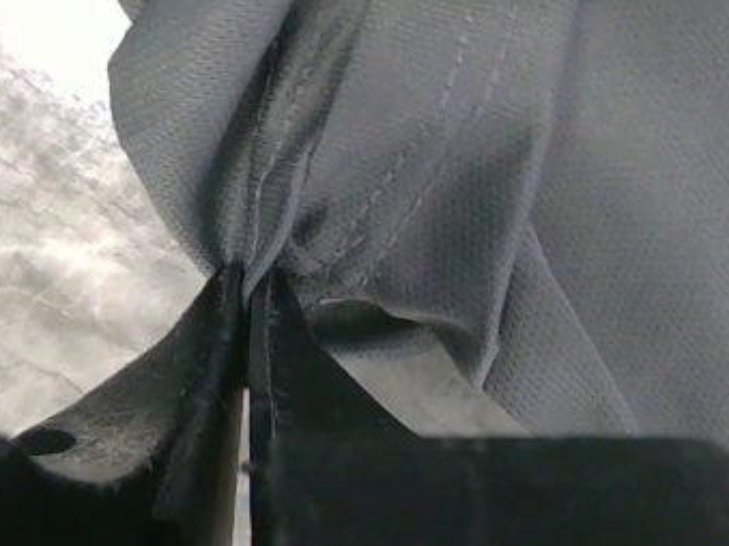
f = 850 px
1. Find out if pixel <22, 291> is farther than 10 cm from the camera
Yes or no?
yes
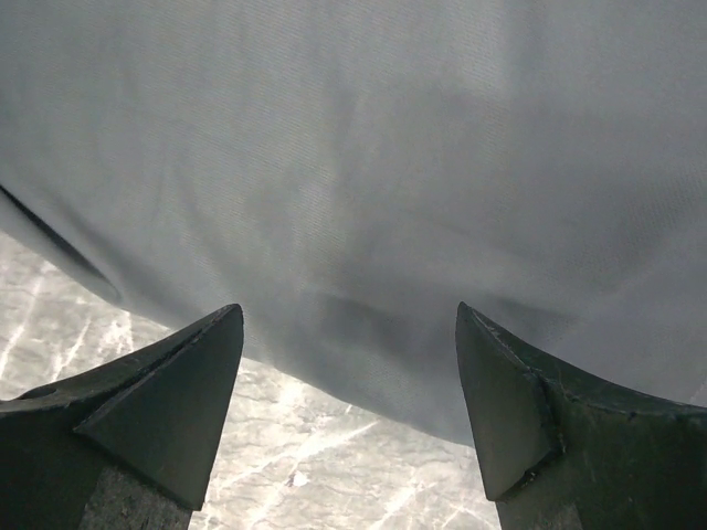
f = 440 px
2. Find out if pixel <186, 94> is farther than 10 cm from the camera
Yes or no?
yes
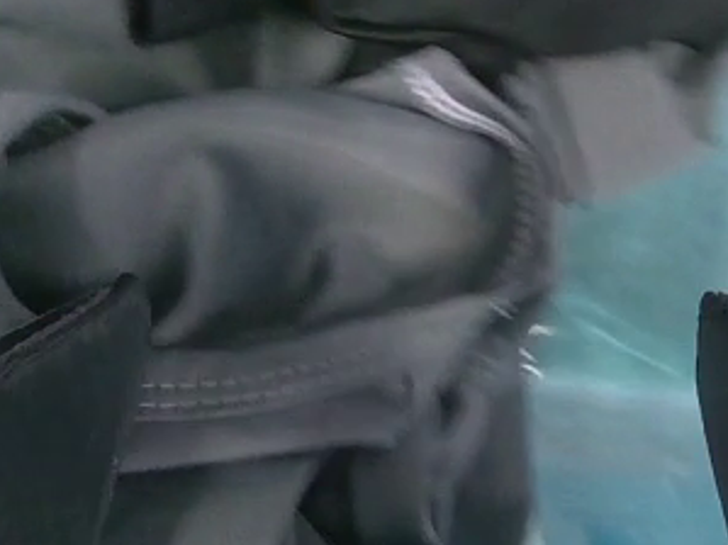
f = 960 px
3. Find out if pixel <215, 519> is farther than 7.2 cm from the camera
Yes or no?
yes
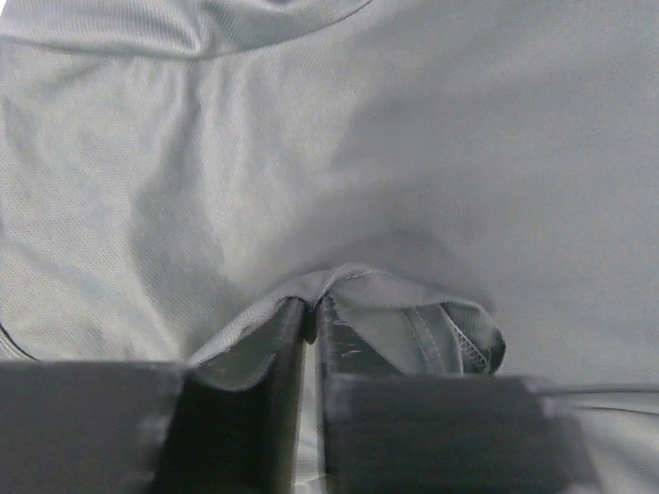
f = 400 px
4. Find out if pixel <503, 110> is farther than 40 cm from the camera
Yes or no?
no
